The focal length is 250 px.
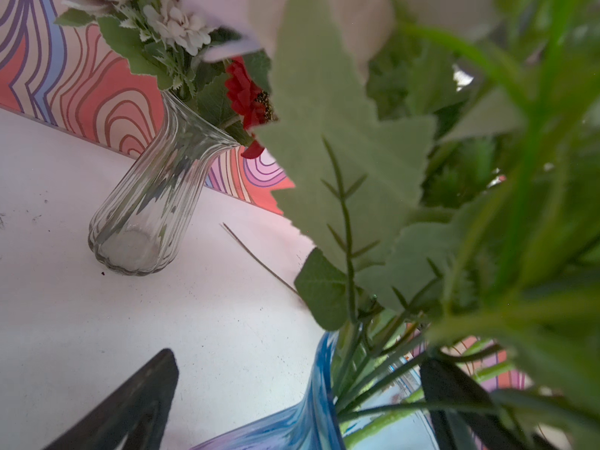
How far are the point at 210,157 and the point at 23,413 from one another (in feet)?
0.797

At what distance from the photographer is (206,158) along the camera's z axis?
27.2 centimetres

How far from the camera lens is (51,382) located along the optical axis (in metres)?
0.207

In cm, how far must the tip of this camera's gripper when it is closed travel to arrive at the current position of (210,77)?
20.5

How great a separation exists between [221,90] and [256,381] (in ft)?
1.052

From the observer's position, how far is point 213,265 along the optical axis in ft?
1.393

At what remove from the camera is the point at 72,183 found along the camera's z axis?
13.76 inches

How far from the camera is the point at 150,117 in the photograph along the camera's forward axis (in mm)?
480

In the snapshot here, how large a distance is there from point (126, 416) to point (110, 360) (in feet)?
0.762

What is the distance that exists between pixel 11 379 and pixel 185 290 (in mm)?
173

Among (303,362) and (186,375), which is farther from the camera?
(303,362)

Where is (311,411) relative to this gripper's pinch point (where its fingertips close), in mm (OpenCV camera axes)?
(5, 19, 4)

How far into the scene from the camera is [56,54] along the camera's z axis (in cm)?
37.5

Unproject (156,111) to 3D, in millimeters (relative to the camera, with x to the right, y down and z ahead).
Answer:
(-276, -205, 480)

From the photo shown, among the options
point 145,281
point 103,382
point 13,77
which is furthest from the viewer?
point 13,77

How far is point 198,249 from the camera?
1.395 feet

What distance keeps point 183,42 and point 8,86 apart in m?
0.428

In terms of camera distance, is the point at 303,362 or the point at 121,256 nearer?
the point at 121,256

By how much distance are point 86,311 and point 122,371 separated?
7.0cm

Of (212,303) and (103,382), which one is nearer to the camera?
(103,382)

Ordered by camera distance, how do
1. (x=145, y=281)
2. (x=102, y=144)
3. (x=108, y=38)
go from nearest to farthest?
(x=108, y=38) < (x=145, y=281) < (x=102, y=144)

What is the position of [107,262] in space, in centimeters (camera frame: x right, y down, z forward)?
(-23.0, 4.2, 29.9)

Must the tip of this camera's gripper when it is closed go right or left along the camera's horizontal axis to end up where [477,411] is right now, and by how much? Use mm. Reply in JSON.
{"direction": "right", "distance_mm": 48}

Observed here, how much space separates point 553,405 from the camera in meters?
0.054

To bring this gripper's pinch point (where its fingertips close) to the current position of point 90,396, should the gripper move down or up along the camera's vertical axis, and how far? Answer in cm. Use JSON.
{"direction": "down", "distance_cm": 8.9}

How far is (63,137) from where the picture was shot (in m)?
0.393

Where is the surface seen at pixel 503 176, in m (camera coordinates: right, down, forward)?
(0.049, -0.011, 0.061)
